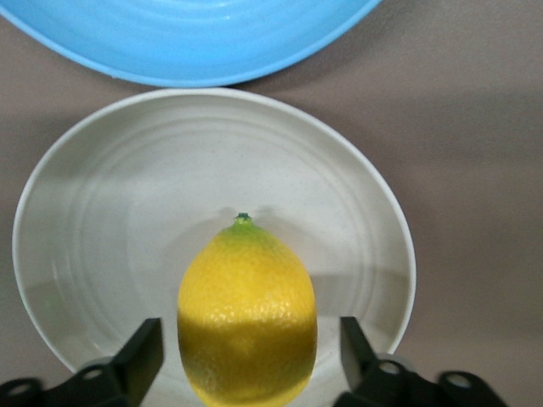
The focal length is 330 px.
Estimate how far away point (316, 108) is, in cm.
15.1
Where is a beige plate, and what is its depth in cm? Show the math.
Position in the image: (75, 220)
Edges: (19, 292), (390, 189)
Size in the image = sqrt((390 - 19)^2 + (292 - 189)^2) = 385 px
Physical size ≈ 18.8 cm
Distance from the camera = focal length * physical size / size in the image = 330 * 18.8 / 385 = 16.1 cm
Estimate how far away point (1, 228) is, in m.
0.190
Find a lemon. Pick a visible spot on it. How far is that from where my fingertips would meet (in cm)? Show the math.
Where the fingertips would meet: pixel (251, 324), depth ≈ 16.4 cm
Lemon: pixel (247, 311), depth ≈ 12.9 cm
Forward = object depth - fingertip depth = 12.9 - 16.4 = -3.5 cm
Right of the fingertips ≈ 0.0 cm
Down from the fingertips ≈ -1.8 cm
Distance = sqrt(forward^2 + right^2 + down^2) = sqrt((-3.5)^2 + 0.0^2 + (-1.8)^2) = 3.9 cm
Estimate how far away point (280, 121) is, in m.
0.141
